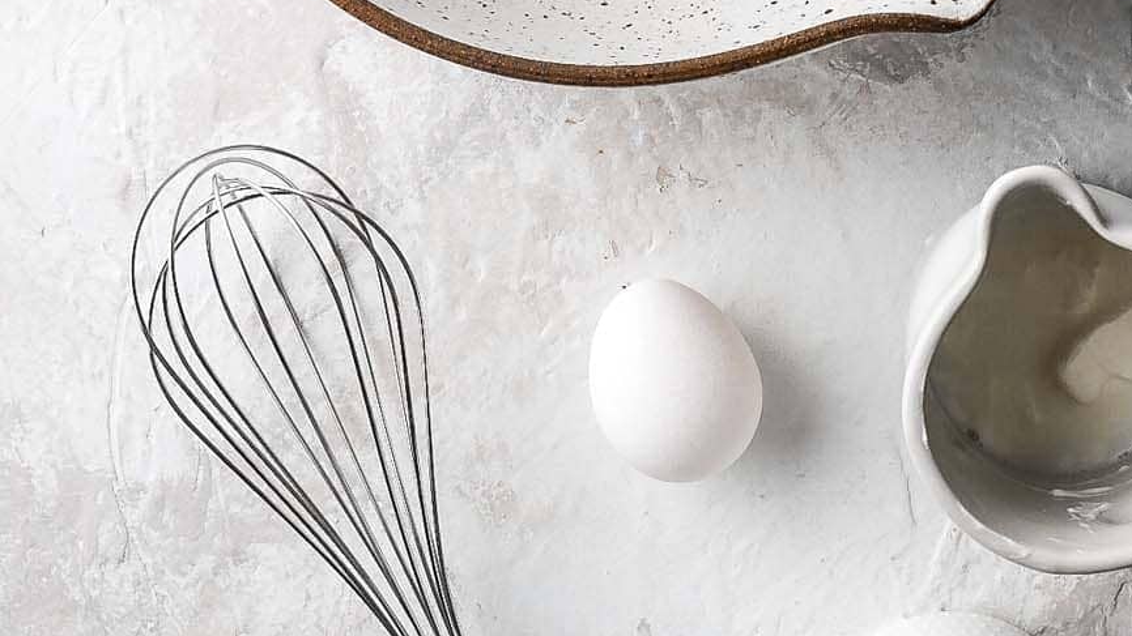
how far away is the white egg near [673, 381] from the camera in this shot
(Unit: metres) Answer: 0.502 metres.
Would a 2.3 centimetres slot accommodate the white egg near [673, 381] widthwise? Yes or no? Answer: no
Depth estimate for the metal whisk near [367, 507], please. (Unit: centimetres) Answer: It's roughly 54.3 centimetres from the lens.
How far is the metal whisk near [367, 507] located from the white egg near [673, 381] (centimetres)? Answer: It comes to 10.6 centimetres.
